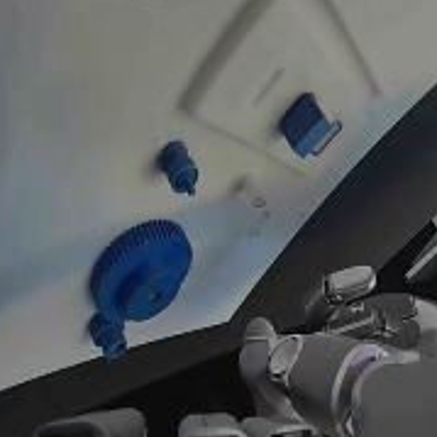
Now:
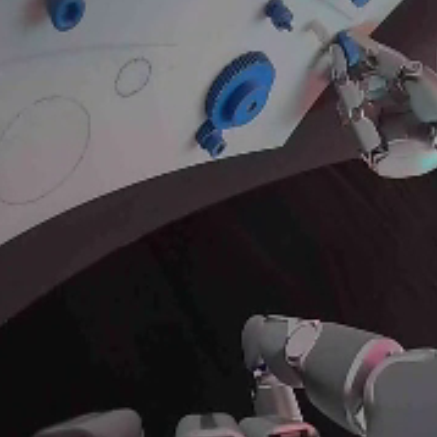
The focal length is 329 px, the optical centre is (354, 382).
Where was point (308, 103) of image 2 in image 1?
[254, 276]
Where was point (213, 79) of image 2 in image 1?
[95, 259]
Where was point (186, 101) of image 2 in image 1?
[60, 288]
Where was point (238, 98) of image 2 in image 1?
[131, 287]
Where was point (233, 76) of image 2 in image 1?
[124, 255]
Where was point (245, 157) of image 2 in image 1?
[175, 339]
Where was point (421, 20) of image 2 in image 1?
[392, 173]
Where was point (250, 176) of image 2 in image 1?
[187, 357]
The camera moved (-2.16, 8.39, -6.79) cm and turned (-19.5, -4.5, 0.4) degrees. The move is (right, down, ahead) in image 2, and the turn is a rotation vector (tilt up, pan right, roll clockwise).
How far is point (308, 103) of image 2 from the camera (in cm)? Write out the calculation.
Match in image 1: (254, 276)
Lens distortion: too large to triangulate
Depth by eye ≈ 33.4 cm
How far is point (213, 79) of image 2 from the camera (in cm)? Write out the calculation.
Match in image 1: (95, 259)
Lens distortion: too large to triangulate
Depth by eye ≈ 18.7 cm
